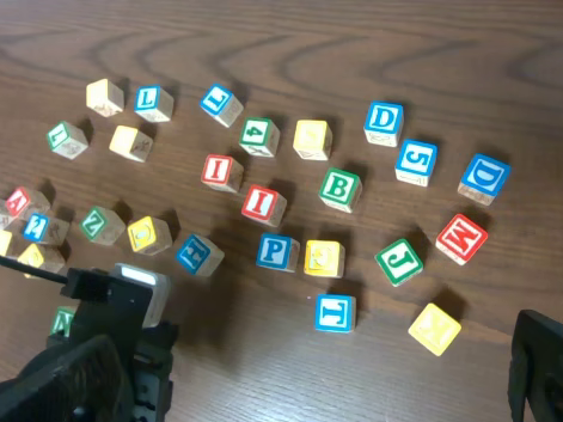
Operator: What is the separation between the fingertips and the block located at (461, 239)? Answer in mm. Answer in a sentence.
Robot: The distance from the fingertips to the block located at (461, 239) is 256 mm.
Operator: What is the separation between the fingertips and the yellow cube located at (434, 329)? Answer in mm. Answer in a sentence.
Robot: The distance from the fingertips to the yellow cube located at (434, 329) is 242 mm.
